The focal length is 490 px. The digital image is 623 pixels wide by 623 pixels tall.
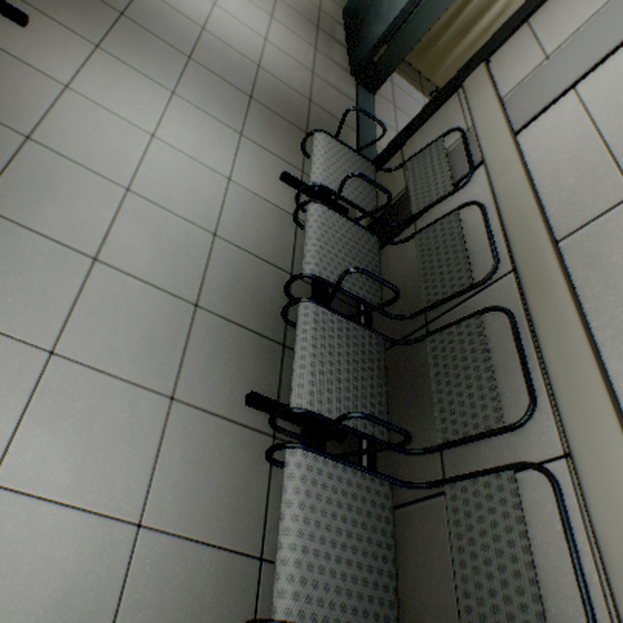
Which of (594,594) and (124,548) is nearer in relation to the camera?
(594,594)

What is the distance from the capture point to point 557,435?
67.1 inches

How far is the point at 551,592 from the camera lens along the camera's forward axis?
1.52 m

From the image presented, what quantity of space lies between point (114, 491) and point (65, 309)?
2.42 feet

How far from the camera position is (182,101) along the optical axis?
10.0ft

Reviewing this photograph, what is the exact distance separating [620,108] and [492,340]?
1.03 m

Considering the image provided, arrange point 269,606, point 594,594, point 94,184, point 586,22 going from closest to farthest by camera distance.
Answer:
1. point 594,594
2. point 269,606
3. point 94,184
4. point 586,22

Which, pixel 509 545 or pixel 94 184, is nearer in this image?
pixel 509 545

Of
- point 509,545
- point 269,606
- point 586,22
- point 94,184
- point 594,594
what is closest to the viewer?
point 594,594

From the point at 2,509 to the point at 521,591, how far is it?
61.6 inches

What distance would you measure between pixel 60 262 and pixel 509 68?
2.55 m

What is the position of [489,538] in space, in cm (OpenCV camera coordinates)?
(55, 71, 163)

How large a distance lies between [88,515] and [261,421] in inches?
32.4

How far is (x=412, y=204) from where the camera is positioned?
281cm

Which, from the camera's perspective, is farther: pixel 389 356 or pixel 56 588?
pixel 389 356

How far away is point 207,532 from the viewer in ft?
5.94

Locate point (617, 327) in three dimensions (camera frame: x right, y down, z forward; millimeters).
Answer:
(971, 50, 1695)

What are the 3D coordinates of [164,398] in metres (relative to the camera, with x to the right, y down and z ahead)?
(-0.61, 0.35, 1.97)

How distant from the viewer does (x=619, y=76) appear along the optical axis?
2140 millimetres

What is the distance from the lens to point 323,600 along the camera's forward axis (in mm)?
1453

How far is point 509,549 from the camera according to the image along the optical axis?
5.15 feet

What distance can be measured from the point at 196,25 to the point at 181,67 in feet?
2.14

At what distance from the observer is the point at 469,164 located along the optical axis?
2624 millimetres
